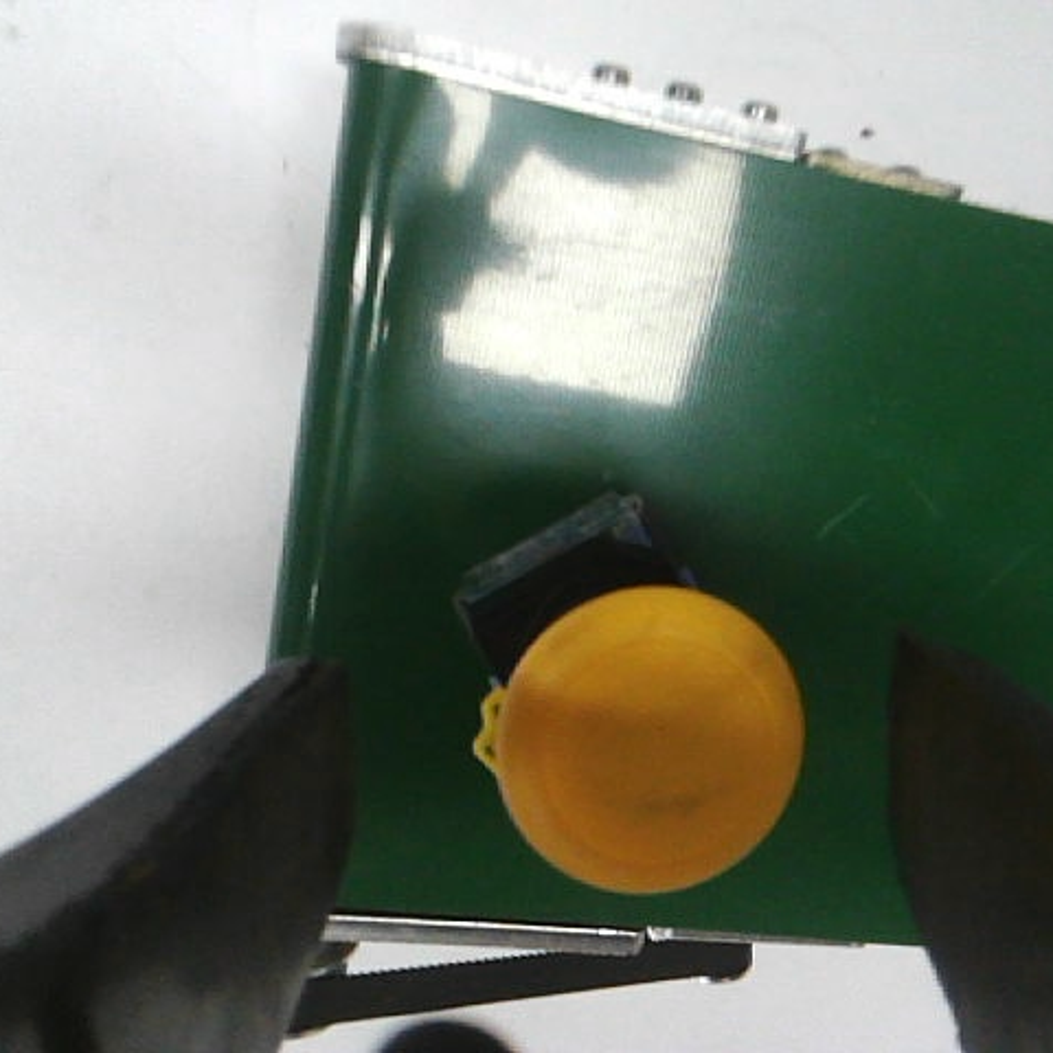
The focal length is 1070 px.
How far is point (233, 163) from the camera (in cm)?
23.8
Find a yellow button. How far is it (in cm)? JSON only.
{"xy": [643, 733], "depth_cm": 14.1}
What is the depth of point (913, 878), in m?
0.119
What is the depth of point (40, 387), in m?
0.240
